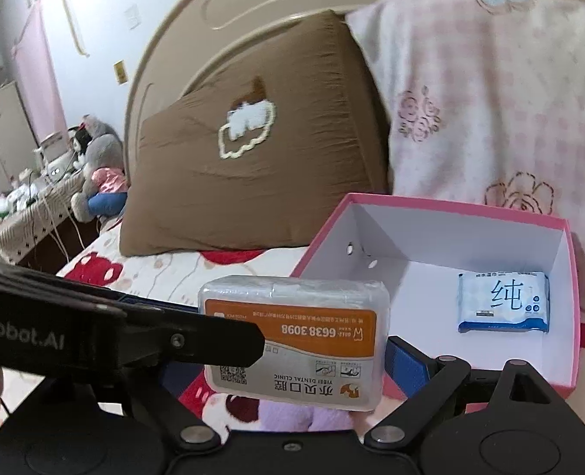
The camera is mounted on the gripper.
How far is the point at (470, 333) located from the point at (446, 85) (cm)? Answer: That's roughly 28.8cm.
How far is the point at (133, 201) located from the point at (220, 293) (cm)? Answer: That's roughly 66.1cm.
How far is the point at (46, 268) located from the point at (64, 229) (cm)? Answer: That's roughly 18.5cm.
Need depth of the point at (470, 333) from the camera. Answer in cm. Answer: 31.7cm or so.
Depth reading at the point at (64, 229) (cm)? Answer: Somewhere near 110.6cm.
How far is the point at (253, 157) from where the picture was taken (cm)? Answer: Approximately 50.4cm.
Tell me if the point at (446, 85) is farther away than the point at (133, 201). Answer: no
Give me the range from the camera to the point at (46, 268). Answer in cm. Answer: 105.5cm.
